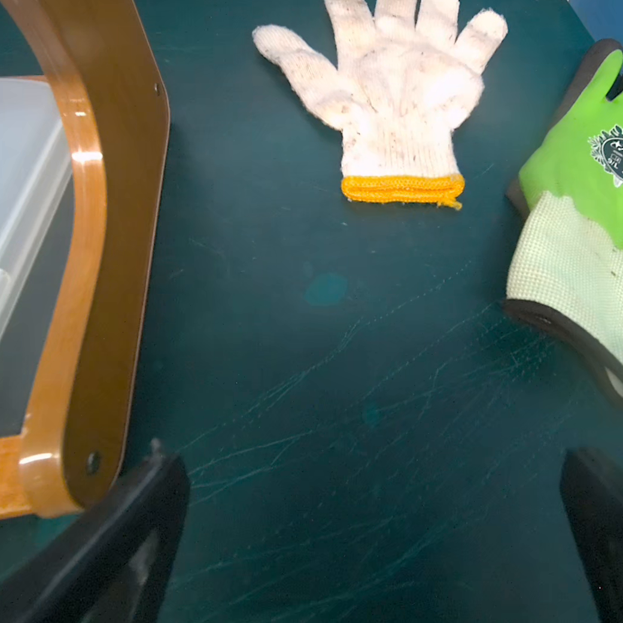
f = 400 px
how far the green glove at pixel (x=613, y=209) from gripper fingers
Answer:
Approximately 18.2 cm
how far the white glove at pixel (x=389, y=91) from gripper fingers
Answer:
Approximately 22.3 cm
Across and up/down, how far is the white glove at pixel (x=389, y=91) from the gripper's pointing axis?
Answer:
Right: 0.9 cm / up: 6.4 cm
